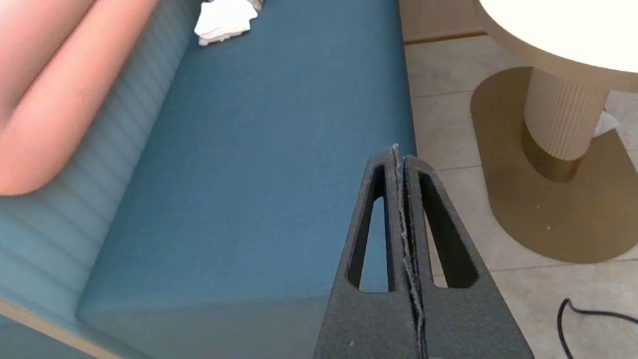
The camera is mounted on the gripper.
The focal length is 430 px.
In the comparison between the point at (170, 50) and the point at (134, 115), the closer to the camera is the point at (134, 115).
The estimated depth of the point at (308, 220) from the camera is sixty-four centimetres.
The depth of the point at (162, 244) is sixty-eight centimetres.
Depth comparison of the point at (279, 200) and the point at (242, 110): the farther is the point at (242, 110).
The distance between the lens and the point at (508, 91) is one hundred thirty-five centimetres.
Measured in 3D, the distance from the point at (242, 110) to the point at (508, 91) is ninety-three centimetres.
